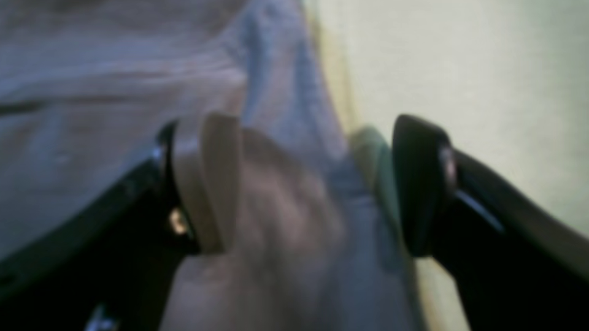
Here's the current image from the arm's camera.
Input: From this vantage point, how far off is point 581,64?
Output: 12 centimetres
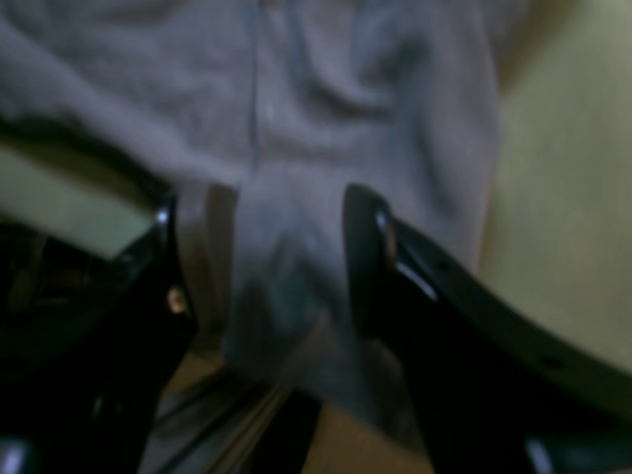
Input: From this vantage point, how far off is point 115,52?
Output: 19 centimetres
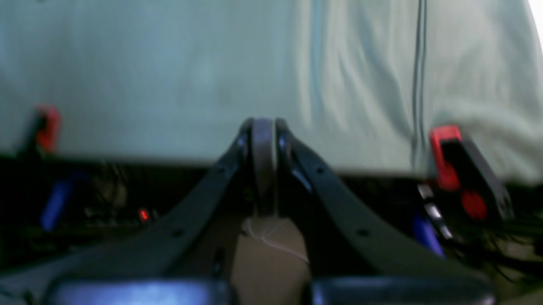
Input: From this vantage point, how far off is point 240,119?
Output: 23 centimetres
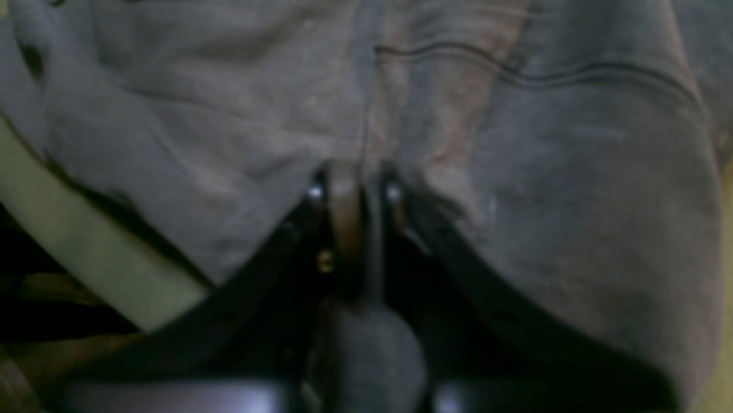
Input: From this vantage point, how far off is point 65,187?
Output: 16 centimetres
